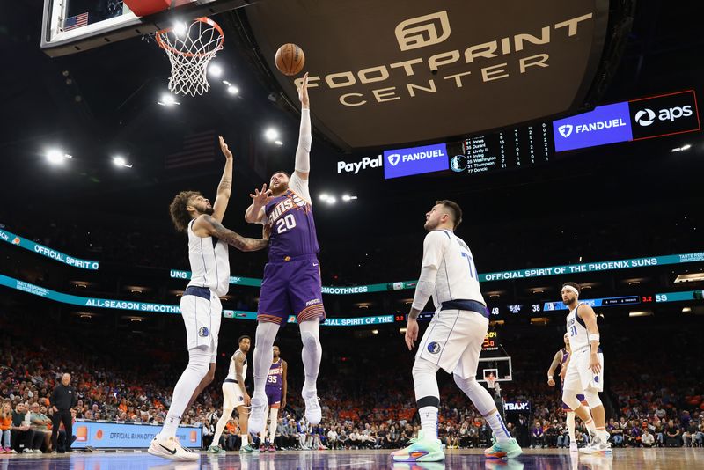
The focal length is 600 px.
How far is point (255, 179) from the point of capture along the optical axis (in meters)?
26.2

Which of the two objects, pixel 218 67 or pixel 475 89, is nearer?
pixel 475 89

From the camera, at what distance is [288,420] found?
22.8 m

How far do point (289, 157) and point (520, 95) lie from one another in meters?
18.9

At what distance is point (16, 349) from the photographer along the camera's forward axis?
23203 mm

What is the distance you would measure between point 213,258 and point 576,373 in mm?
5961

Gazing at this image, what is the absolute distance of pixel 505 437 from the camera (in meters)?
5.44

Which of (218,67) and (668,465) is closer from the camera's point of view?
(668,465)

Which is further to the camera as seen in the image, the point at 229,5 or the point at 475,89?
the point at 475,89

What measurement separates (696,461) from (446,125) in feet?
20.9

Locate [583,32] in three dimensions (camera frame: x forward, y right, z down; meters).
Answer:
(8.22, 3.19, -2.80)

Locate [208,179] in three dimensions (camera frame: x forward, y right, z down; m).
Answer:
(27.14, -6.55, -2.51)

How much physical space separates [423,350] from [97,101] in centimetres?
1840

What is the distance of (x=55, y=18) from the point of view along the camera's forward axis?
7.07 meters

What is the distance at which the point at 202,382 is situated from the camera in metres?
6.40

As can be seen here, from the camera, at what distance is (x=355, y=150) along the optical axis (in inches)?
408

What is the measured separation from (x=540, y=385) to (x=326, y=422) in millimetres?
10824

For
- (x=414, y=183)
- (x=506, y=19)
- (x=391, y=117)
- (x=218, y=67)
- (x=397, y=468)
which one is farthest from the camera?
(x=414, y=183)

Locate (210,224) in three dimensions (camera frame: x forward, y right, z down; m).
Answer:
(5.89, -1.40, -0.10)

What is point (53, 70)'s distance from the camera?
17.3 meters

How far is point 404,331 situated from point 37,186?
21159 millimetres

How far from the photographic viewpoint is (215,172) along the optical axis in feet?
83.1

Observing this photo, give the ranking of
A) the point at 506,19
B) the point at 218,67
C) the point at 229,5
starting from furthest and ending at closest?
the point at 218,67, the point at 506,19, the point at 229,5
